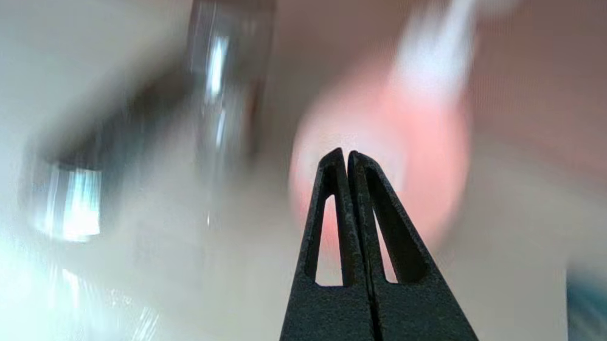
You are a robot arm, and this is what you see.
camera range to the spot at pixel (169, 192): 30.8 centimetres.
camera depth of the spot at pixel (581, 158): 25.3 centimetres.
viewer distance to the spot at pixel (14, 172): 31.2 centimetres.
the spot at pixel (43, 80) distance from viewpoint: 35.1 centimetres.
